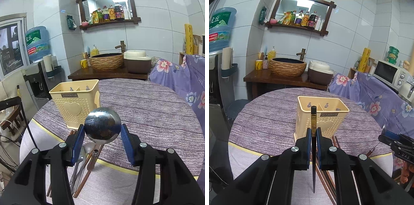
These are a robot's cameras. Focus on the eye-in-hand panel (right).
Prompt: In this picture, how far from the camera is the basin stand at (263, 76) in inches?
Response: 30.6 inches

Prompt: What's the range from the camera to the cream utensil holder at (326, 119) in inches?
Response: 10.1 inches

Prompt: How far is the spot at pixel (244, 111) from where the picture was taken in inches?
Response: 14.1 inches

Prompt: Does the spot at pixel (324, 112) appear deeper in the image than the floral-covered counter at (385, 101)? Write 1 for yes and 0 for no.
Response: 0

